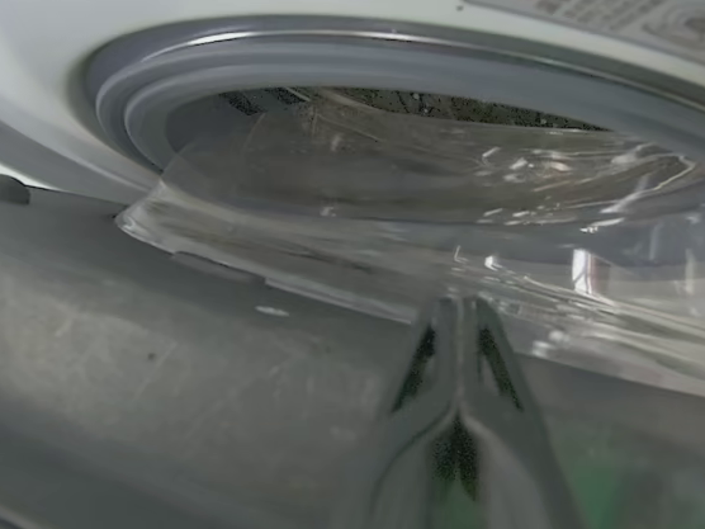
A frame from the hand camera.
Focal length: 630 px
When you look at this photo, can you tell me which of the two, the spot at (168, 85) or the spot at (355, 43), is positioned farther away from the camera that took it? the spot at (168, 85)
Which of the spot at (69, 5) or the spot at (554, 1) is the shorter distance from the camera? the spot at (554, 1)
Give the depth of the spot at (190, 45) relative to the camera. 181 millimetres
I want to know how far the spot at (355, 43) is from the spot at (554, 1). 54 millimetres
